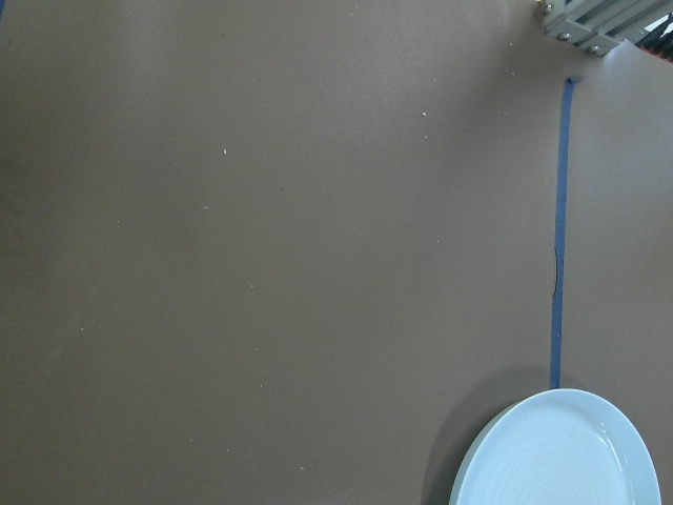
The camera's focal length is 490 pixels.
[request] Estimate how far point (363, 325) lies from point (297, 425) in the physical scene. Give it in centimeters. Tell me briefly.
[reply] It comes to 7.4cm.
[request] What's the depth of point (529, 231) in this frame in centimeters? Tell me briefly.
[reply] Close to 37.9cm.
[request] i need the depth for point (43, 385)
Give it in centimeters. Tell me briefly.
[reply] 25.1cm, roughly.
[request] Kindly provide the distance between point (529, 231) and point (43, 385). Give it in centimeters. Tell me briefly.
[reply] Around 33.7cm, point to point.
[request] Depth estimate for point (363, 325), please. Give it in centimeters. Tell me briefly.
[reply] Roughly 31.9cm.
[request] How far away does point (297, 425) sit from the point where this was shot in centimeters? Tell me briefly.
[reply] That's 29.6cm.
[request] Point (19, 223) or point (380, 127), which one's closer? Tell me briefly.
[reply] That would be point (19, 223).
